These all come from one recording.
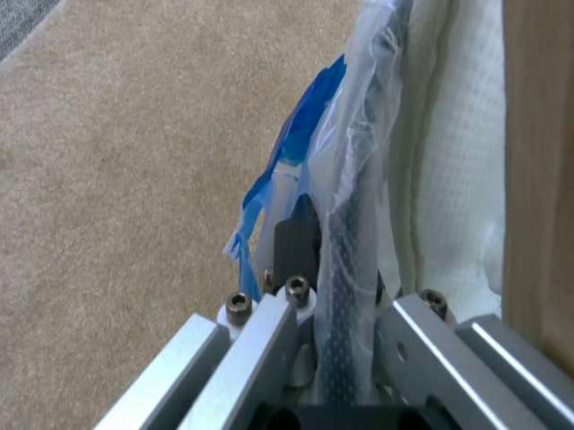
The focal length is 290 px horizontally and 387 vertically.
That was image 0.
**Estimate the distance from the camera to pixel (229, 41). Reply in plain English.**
Pixel (229, 41) appears at a camera distance of 0.481 m.

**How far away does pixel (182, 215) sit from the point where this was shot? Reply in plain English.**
The distance from the camera to pixel (182, 215) is 0.384 m.

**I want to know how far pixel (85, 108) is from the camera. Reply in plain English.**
Measured from the camera, pixel (85, 108) is 0.389 m away.

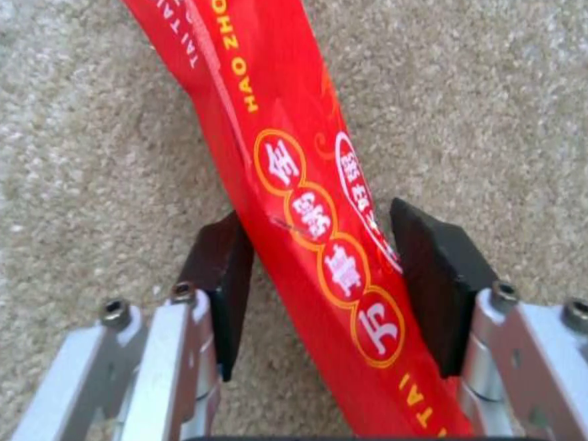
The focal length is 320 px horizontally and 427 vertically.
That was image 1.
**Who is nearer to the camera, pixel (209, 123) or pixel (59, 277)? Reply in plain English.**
Comparing pixel (209, 123) with pixel (59, 277), the nearer to the camera is pixel (209, 123).

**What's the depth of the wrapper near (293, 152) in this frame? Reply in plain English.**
The depth at the wrapper near (293, 152) is 0.113 m.

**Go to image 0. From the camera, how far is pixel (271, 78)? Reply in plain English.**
The distance between the lens and pixel (271, 78) is 0.484 m.

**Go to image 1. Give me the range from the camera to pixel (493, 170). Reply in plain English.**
In camera coordinates, pixel (493, 170) has a depth of 0.145 m.

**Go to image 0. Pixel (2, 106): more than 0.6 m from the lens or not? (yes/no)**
no

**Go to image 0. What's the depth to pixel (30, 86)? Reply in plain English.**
Pixel (30, 86) has a depth from the camera of 0.380 m.

